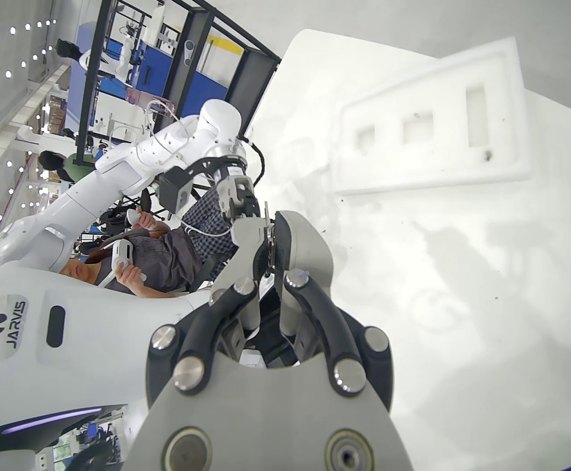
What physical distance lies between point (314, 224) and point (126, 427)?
200.43 inches

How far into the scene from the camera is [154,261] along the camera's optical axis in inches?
35.45

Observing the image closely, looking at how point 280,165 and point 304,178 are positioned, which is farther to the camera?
point 280,165

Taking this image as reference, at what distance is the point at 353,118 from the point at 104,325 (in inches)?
24.83

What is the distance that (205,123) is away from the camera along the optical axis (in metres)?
0.369

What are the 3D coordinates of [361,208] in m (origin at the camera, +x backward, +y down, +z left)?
(-0.452, -0.037, -0.171)

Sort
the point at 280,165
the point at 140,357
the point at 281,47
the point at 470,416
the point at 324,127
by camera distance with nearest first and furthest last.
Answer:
1. the point at 470,416
2. the point at 140,357
3. the point at 324,127
4. the point at 280,165
5. the point at 281,47

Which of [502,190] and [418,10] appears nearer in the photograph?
[502,190]

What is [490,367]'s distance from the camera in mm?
284

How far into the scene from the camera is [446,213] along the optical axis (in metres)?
0.344

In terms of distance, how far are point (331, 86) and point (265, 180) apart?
311mm

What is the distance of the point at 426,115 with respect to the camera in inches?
13.60

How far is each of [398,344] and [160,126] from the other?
4.574ft

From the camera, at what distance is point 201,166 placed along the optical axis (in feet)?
1.102

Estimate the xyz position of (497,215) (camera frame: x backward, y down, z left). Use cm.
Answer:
(-29.6, -1.5, -32.6)

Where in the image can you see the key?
[266,219]

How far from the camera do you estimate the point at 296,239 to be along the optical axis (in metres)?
0.100

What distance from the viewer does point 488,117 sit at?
285 millimetres
